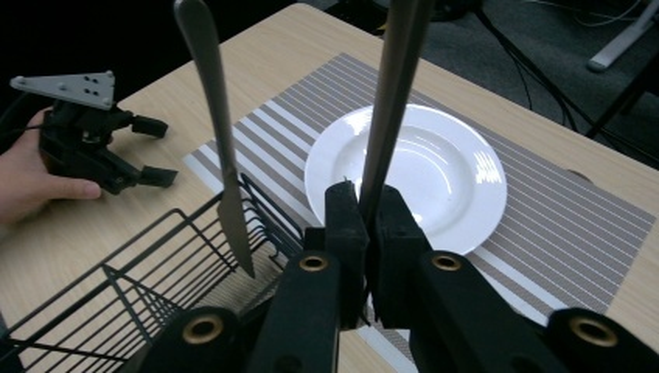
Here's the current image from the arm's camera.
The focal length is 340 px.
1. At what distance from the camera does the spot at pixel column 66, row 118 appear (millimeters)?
325 millimeters
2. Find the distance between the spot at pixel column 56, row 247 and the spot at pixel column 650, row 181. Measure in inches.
26.3 inches
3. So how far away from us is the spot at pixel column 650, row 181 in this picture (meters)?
0.380 meters
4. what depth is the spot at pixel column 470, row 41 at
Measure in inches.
61.8 inches
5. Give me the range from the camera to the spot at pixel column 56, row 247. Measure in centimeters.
36.9 centimeters
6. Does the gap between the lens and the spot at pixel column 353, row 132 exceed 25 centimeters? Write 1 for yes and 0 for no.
1
